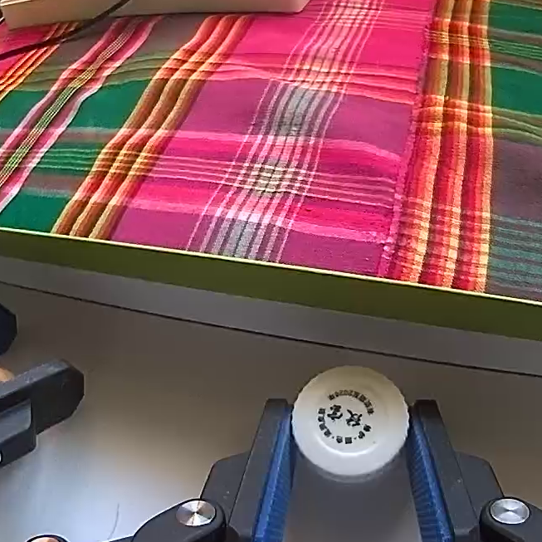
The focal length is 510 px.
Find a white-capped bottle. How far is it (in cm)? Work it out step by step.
Location: (348, 422)
Opposite edges: (309, 463), (391, 380)
Apparent size = √((391 − 309)² + (463 − 380)²) = 117 px
Real size ≈ 2.7 cm
Depth = focal length × real size ÷ apparent size = 510 × 2.7 ÷ 117 = 11.8 cm
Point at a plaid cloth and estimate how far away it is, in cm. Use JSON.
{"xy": [317, 129], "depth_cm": 19.5}
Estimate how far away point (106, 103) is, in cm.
21.9
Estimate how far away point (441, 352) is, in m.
0.129
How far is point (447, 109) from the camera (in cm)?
20.0
